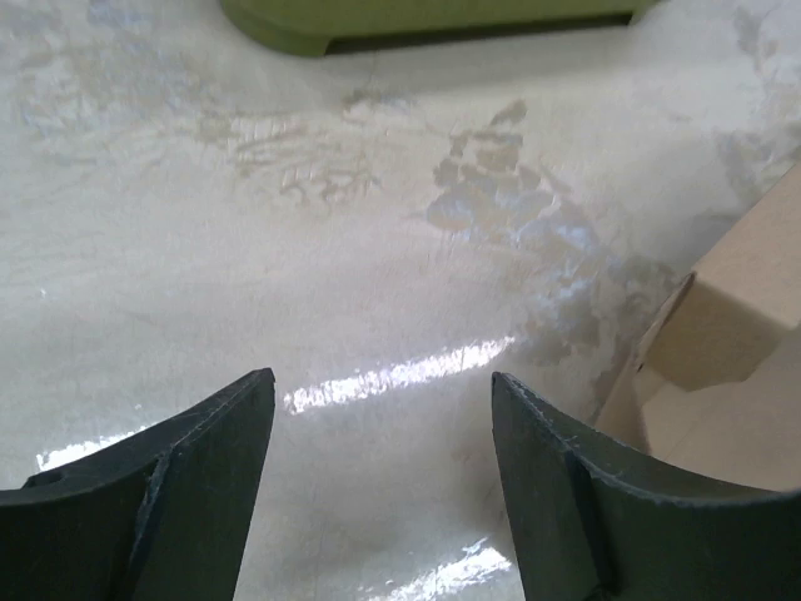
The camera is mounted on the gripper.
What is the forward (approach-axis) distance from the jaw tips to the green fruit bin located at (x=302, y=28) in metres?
0.20
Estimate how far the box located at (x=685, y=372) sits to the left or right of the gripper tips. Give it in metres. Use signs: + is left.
-0.10
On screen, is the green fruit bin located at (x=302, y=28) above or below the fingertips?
above
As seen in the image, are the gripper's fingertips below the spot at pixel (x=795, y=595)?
no
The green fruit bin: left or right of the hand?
left
